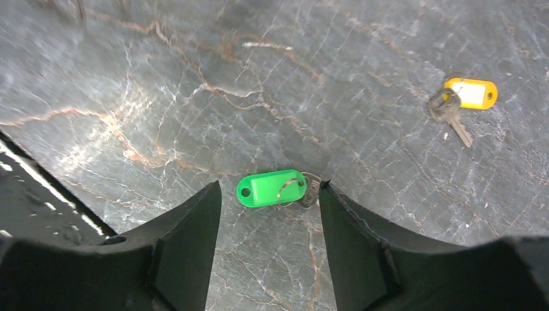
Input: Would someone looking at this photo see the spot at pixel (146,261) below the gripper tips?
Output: yes
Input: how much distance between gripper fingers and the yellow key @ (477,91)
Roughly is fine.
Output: 19 cm
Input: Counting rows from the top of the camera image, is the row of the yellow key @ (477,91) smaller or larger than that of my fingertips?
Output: smaller
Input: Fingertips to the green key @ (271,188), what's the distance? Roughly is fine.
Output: 4 cm
